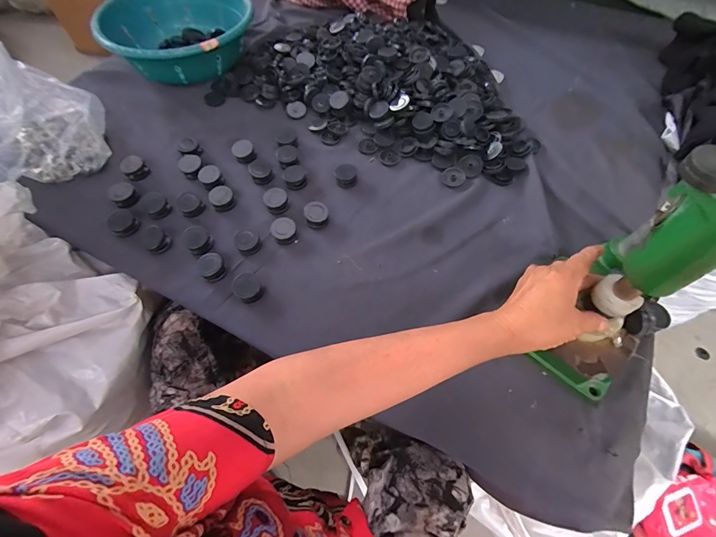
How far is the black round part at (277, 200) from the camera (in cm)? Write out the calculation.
Edges: (275, 187), (275, 214)
Real span ≈ 3.8 cm
Span in pixels = 214 - 187 = 27 px
Focal length ≈ 350 px
Depth = focal length * real span / span in pixels = 350 * 3.8 / 27 = 49.3 cm
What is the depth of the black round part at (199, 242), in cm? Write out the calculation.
Edges: (188, 227), (206, 252)
Real span ≈ 4.1 cm
Span in pixels = sqrt((206 - 188)^2 + (252 - 227)^2) = 31 px
Depth = focal length * real span / span in pixels = 350 * 4.1 / 31 = 46.3 cm
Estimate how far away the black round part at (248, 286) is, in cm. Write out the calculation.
Edges: (231, 288), (264, 288)
Real span ≈ 4.0 cm
Span in pixels = 264 - 231 = 33 px
Depth = focal length * real span / span in pixels = 350 * 4.0 / 33 = 42.4 cm
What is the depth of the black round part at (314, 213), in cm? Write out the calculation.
Edges: (316, 201), (316, 228)
Real span ≈ 3.7 cm
Span in pixels = 228 - 201 = 27 px
Depth = focal length * real span / span in pixels = 350 * 3.7 / 27 = 48.0 cm
